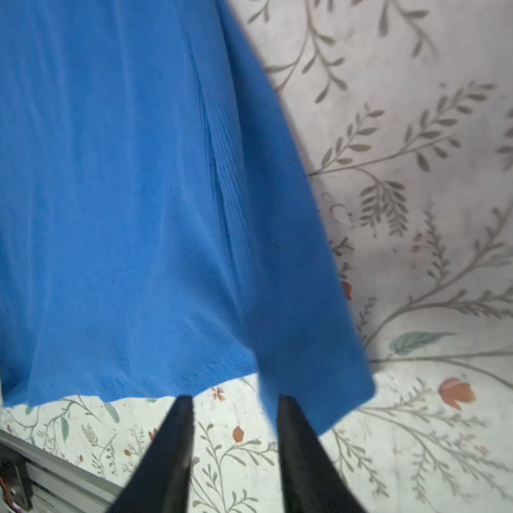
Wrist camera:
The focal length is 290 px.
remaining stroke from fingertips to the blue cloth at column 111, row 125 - 0.12m
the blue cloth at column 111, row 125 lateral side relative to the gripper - left
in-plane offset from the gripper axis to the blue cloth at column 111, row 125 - 0.07m left / 0.07m up
